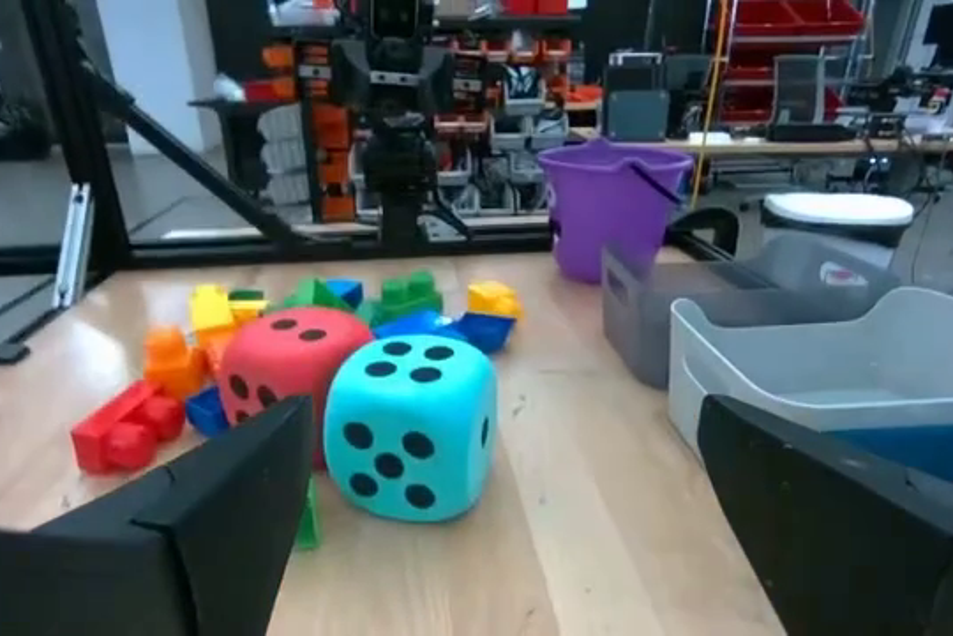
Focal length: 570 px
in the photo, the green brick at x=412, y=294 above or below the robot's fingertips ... Above.
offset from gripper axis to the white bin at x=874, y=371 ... Right: 30 cm / down: 12 cm.
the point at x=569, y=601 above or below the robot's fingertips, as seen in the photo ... Below.
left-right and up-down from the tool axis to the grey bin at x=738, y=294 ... Right: 18 cm / down: 7 cm.
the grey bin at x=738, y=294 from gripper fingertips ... 34 cm.
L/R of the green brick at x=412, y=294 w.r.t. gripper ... Left.
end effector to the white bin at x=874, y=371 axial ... 28 cm.
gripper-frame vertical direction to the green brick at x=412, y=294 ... Down.
